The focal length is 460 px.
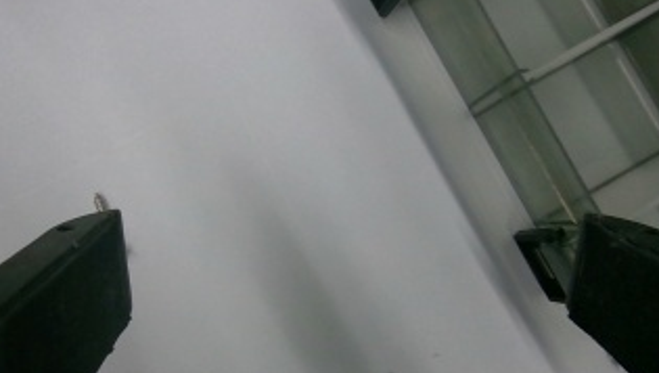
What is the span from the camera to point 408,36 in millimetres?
172

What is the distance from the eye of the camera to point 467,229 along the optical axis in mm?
167

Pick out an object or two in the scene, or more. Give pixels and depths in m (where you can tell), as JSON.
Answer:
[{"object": "loose screw", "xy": [101, 202]}, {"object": "box", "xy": [536, 105], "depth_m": 0.129}]

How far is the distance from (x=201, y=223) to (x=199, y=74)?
54 millimetres

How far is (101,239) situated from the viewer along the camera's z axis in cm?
7.5

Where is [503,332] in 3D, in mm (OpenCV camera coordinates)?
(62, 53, 165)

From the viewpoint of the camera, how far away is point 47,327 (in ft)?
0.199

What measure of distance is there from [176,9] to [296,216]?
0.088m

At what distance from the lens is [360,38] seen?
6.71 inches

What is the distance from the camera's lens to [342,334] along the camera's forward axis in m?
0.161

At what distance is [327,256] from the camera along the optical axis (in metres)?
0.163

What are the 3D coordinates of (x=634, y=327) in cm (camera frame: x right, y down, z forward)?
(4.9, 2.3, 7.5)

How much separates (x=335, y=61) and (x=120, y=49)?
7.9 centimetres

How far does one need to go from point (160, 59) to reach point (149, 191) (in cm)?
4.8

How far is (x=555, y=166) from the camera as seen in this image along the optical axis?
0.135 m
